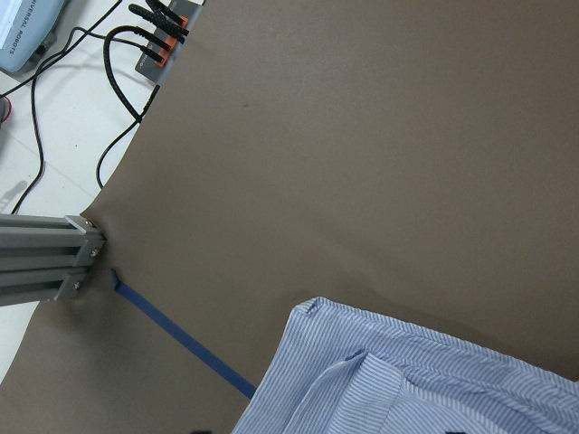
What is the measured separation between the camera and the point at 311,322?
303 mm

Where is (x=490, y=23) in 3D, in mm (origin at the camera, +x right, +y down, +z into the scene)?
(137, -132, 286)

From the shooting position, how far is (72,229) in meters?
0.335

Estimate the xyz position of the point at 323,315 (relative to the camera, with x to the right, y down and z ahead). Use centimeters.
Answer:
(2.4, 7.2, 30.3)

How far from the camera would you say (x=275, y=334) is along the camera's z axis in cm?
31.6

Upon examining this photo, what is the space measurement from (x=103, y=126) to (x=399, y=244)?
38.8cm

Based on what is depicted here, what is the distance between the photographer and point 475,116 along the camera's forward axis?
0.929 feet

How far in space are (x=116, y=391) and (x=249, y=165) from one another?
8.78 inches

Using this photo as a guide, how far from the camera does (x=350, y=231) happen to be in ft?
1.000

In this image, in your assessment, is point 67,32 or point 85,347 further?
point 67,32

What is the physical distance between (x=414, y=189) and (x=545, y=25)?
0.136 m

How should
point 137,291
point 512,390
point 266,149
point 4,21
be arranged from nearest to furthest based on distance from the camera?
point 512,390 < point 266,149 < point 137,291 < point 4,21

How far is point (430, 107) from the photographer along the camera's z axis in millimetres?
293

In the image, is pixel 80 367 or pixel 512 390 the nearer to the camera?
pixel 512 390

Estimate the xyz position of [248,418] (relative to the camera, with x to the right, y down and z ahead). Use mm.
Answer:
(-32, 153, 316)

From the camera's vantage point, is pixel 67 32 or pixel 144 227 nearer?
pixel 144 227

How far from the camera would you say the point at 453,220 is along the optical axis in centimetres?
28.4

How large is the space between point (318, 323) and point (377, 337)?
0.139 ft

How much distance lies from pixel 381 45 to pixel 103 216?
0.877ft

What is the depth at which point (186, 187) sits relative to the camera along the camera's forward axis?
0.347 metres

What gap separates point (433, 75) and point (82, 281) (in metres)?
0.328

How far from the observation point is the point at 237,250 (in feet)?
1.083

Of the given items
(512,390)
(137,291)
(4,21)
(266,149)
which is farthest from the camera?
(4,21)
